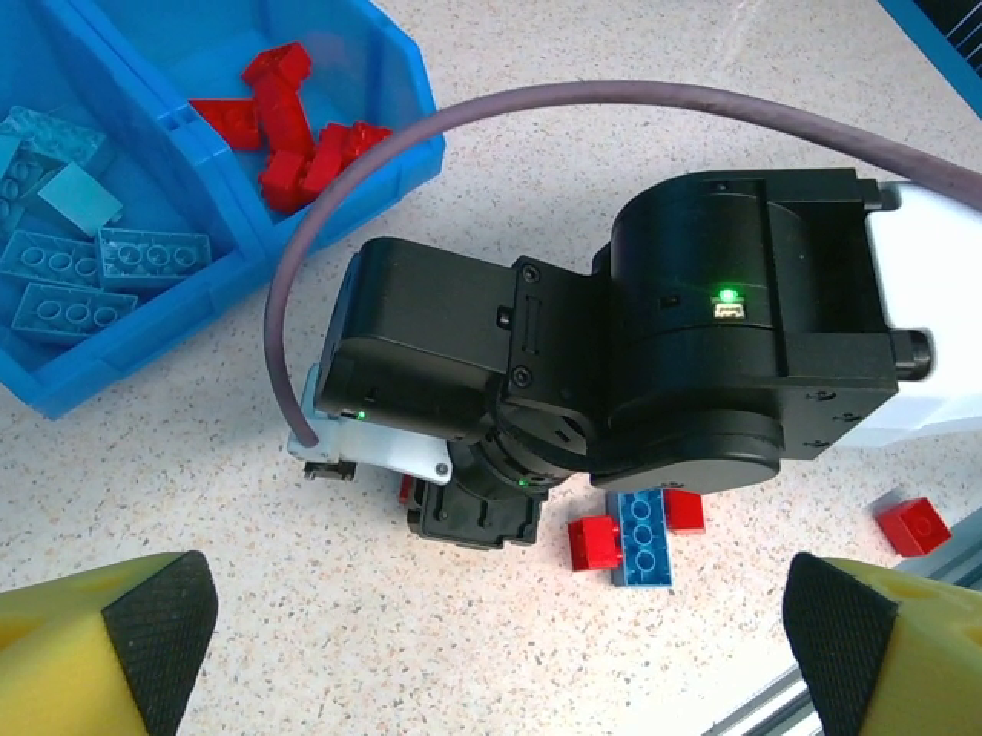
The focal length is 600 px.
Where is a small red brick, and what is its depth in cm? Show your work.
Position in the image: (594, 542)
Edges: (592, 515), (597, 568)
Size in the image = √((597 - 592)² + (568 - 515)²) = 53 px
Actual size ≈ 3.2 cm
Distance = focal length × actual size / size in the image = 600 × 3.2 / 53 = 36.2 cm
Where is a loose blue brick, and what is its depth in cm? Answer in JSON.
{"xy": [643, 537], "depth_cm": 38.6}
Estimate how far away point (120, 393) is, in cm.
37.7
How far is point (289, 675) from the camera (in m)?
0.336
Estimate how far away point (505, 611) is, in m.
0.370
